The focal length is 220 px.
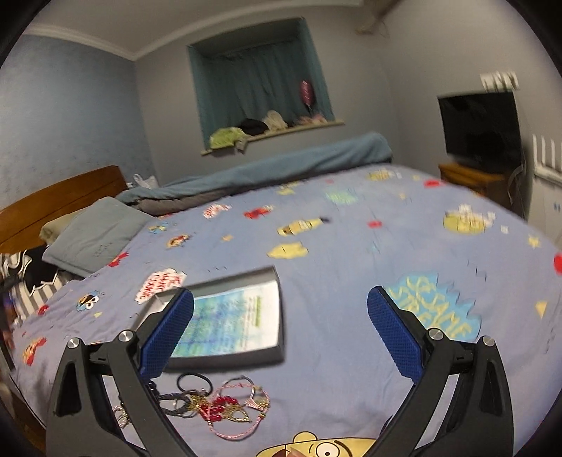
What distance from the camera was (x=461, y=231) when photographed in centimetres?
35.2

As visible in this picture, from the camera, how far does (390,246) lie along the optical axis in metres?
0.401

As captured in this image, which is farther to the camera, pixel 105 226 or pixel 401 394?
pixel 105 226

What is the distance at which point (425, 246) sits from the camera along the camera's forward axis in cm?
36.2

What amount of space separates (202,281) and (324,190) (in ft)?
2.079

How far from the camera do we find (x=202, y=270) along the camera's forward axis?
53.3cm

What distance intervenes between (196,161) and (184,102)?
73.1 cm

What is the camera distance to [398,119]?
1930mm

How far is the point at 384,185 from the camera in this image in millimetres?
756

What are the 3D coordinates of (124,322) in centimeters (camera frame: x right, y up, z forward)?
(-36.4, -21.8, 38.2)

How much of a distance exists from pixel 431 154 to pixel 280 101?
77.96 inches

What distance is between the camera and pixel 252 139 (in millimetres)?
2176

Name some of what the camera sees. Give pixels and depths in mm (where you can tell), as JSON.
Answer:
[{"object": "window ledge", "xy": [274, 134]}, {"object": "wooden headboard", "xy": [60, 200]}, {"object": "rolled blue blanket", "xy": [274, 169], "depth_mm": 1214}, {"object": "open grey box", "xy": [232, 316], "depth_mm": 346}, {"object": "TV", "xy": [481, 130]}]

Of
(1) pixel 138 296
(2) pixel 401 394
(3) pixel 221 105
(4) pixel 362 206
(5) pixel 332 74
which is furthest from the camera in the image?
(3) pixel 221 105

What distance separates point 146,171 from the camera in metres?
2.048

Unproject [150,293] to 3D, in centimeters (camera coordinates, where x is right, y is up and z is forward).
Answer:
(-33.2, -16.5, 47.7)

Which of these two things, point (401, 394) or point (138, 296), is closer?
point (401, 394)

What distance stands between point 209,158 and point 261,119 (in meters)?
0.914
